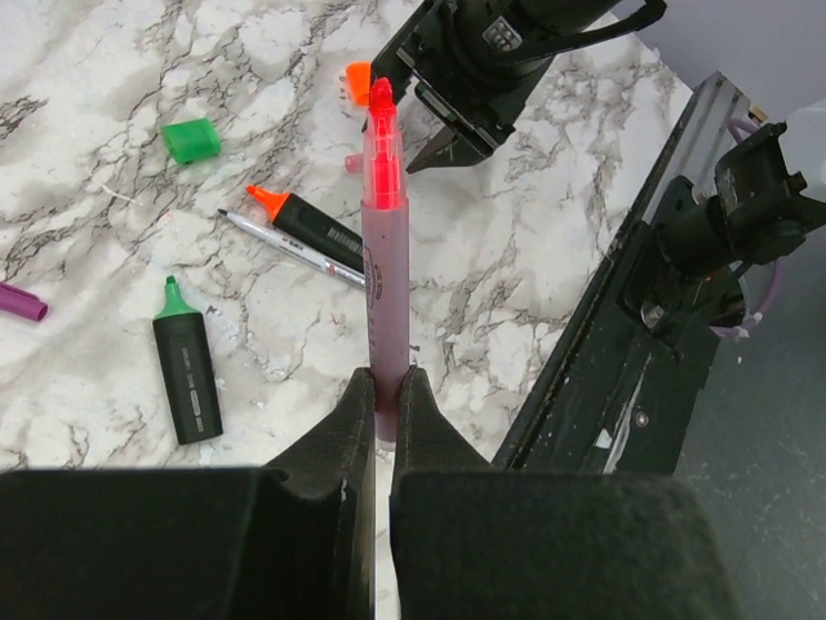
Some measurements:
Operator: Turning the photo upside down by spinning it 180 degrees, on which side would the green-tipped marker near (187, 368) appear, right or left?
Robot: right
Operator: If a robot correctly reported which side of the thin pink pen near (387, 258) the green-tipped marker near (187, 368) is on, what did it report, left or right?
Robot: left
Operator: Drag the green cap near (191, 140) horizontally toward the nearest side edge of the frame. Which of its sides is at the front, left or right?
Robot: left
